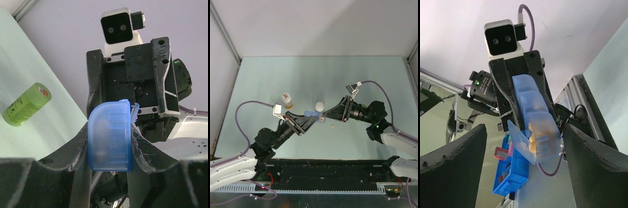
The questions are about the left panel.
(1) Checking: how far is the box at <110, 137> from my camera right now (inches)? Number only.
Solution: 4.1
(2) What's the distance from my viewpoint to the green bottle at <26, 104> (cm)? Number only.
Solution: 39.6
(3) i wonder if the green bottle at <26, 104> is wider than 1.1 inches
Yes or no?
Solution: Yes
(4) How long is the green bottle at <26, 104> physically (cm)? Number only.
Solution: 11.5
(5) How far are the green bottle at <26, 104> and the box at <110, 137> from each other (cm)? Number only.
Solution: 34.5
